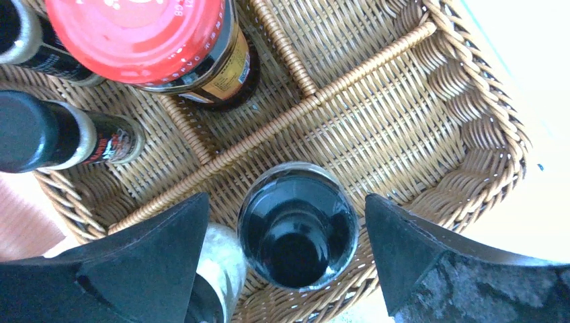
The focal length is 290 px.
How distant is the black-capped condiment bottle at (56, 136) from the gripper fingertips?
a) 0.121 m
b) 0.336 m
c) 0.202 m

a

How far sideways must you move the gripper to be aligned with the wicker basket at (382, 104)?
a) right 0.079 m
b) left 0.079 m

a

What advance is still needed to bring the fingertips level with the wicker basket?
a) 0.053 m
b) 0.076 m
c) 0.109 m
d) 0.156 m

c

